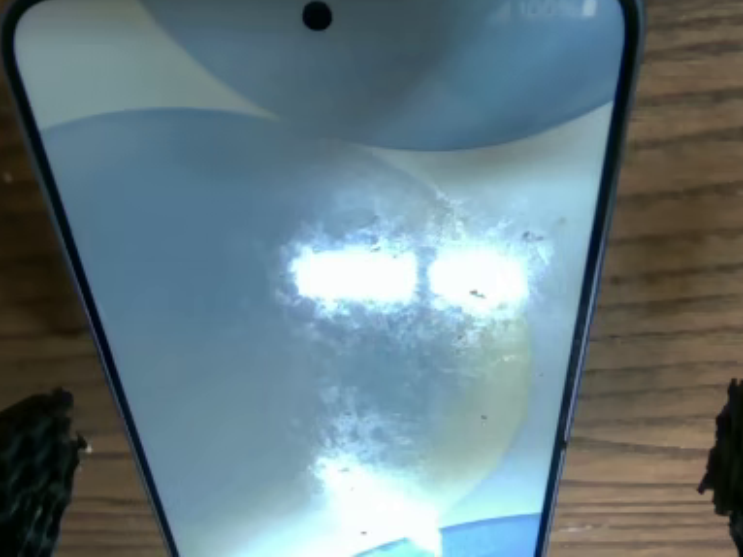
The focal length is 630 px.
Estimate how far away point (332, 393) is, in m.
0.10
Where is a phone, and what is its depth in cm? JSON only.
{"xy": [326, 131], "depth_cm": 8.1}
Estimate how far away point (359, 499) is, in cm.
12.0
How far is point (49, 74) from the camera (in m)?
0.08
